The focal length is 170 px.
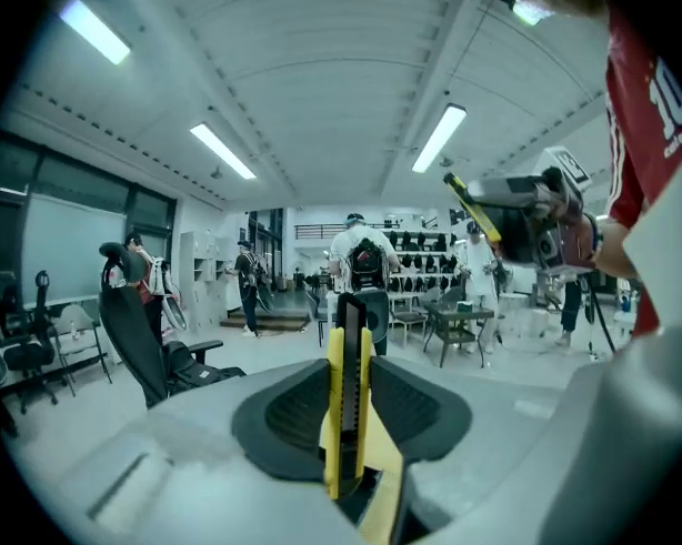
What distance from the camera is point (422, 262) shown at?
9.582 ft

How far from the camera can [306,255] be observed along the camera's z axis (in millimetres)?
4827

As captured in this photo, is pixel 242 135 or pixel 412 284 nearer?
pixel 242 135

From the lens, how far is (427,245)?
297.0 cm

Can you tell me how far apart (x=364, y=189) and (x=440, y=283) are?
2.478m

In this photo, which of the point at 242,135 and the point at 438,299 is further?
the point at 438,299

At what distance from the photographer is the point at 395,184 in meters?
3.097

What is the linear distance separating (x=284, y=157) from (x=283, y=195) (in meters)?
1.195

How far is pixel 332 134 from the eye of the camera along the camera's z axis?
1.840m

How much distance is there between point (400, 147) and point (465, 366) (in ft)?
9.211

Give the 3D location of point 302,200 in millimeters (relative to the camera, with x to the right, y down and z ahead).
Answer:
(-831, -1567, 3420)

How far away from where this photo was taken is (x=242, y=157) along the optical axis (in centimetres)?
205.8

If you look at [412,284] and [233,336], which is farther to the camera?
[412,284]

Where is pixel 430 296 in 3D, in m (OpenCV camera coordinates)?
(1.531, 0.419, 2.649)

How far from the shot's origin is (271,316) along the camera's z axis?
3219 millimetres

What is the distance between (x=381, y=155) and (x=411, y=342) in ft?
9.527

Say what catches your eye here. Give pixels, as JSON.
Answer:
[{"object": "knife", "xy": [337, 430]}]

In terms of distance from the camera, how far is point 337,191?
3420mm
